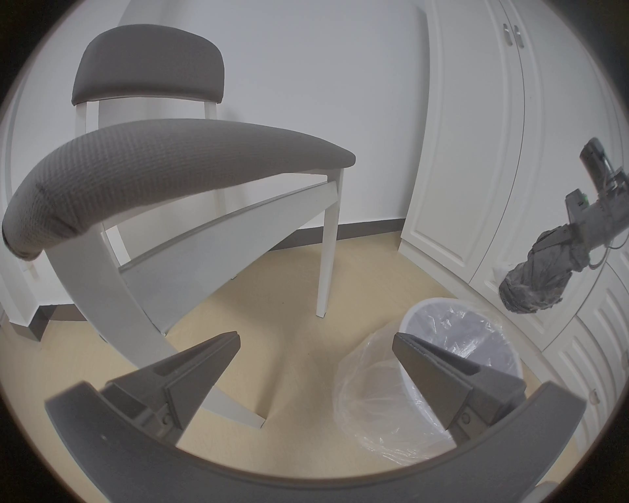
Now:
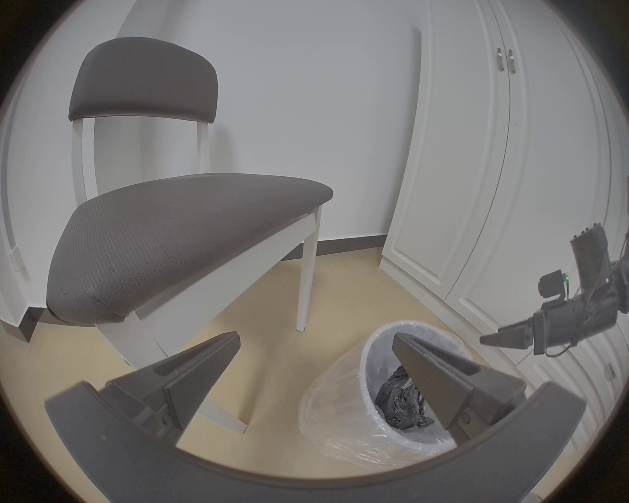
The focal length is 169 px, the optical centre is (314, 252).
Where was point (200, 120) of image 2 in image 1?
[208, 100]
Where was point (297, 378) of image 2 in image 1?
[319, 367]
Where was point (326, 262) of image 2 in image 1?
[344, 247]
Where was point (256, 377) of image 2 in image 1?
[274, 367]
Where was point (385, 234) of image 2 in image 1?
[404, 218]
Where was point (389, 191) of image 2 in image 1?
[406, 172]
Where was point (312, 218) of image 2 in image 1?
[333, 187]
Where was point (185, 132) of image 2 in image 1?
[192, 112]
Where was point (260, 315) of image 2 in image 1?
[278, 302]
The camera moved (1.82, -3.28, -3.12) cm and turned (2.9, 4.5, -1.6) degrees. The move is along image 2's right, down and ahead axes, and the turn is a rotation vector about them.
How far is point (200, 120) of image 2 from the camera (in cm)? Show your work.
Same point in image 1: (208, 100)
Lens distortion: too large to triangulate
Depth ≈ 32.8 cm
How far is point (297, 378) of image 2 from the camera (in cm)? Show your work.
Same point in image 1: (319, 367)
Lens distortion: too large to triangulate
Depth ≈ 38.2 cm
